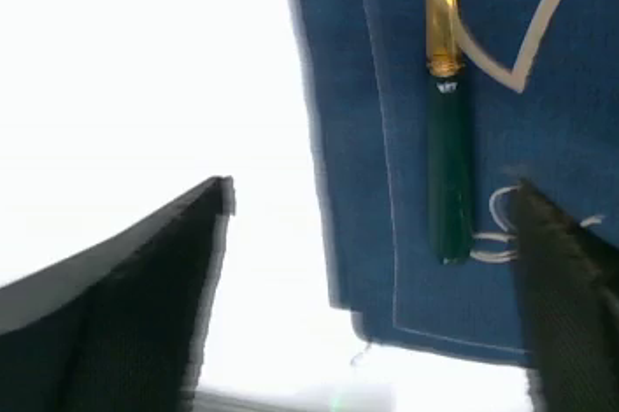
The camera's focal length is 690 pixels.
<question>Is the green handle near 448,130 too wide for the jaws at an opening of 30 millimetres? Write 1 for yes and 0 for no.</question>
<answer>0</answer>
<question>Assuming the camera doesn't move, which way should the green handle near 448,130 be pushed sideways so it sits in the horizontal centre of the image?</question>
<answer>Left</answer>
